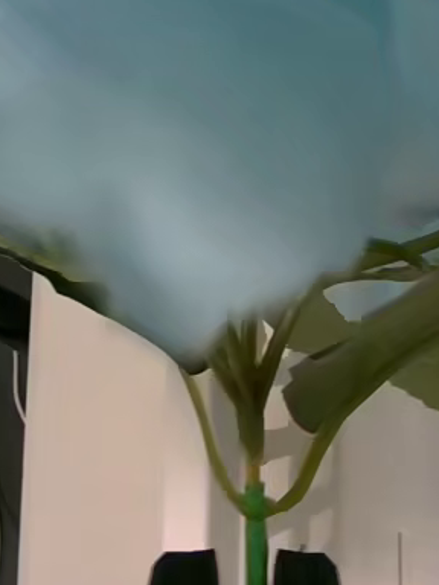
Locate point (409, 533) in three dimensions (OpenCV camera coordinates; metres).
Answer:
(0.078, 0.099, 0.243)

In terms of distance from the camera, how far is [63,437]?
345 mm

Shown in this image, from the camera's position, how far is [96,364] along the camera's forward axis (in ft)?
1.116

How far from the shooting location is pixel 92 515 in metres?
0.328

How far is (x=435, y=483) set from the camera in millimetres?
241

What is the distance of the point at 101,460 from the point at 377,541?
6.05 inches

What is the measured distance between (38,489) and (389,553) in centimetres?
20.2

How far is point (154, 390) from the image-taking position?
320 millimetres

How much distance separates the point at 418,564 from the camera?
0.788 ft

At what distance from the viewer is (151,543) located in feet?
1.015

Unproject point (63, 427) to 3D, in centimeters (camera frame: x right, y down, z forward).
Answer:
(-8.8, 7.6, 34.6)

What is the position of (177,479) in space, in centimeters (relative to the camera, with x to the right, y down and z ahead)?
(-1.2, 5.6, 18.3)

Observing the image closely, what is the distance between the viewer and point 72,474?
0.339 meters

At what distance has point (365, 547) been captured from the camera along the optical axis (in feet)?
0.820
